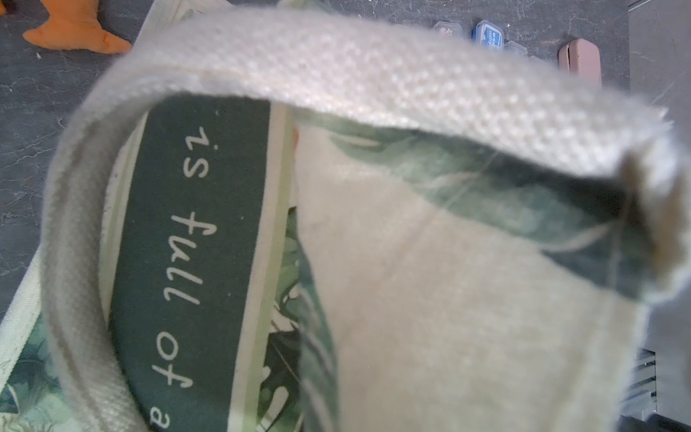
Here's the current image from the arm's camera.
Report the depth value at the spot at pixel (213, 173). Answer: ~9 cm.
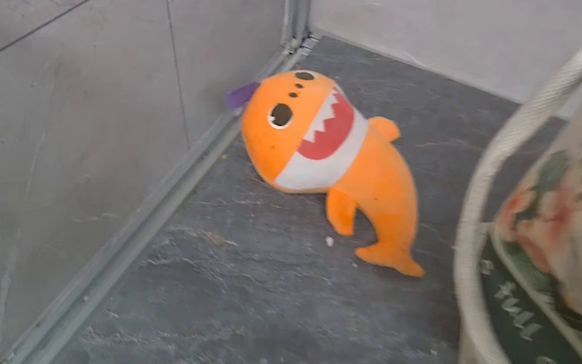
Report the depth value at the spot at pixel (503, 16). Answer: ~54 cm.
